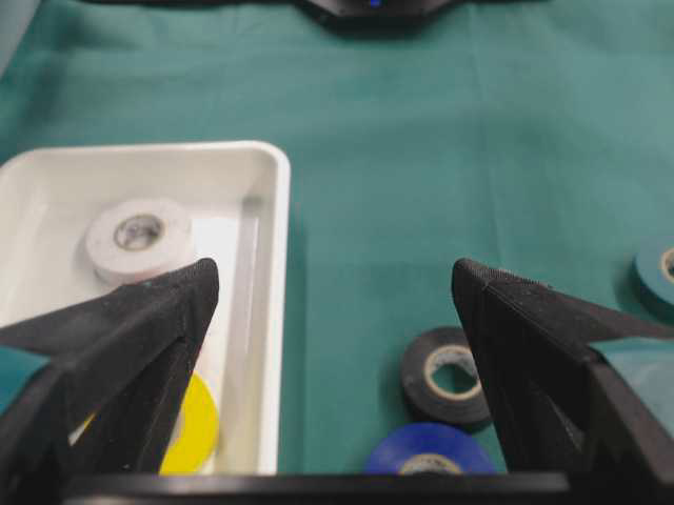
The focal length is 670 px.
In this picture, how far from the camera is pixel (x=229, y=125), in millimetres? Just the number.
607

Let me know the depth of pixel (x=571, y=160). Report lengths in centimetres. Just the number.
56.1

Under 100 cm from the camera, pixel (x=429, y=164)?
Yes

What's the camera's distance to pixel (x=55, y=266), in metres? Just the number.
0.502

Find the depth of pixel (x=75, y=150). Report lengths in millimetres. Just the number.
523

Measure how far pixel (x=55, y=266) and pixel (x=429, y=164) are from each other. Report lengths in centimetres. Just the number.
30.8

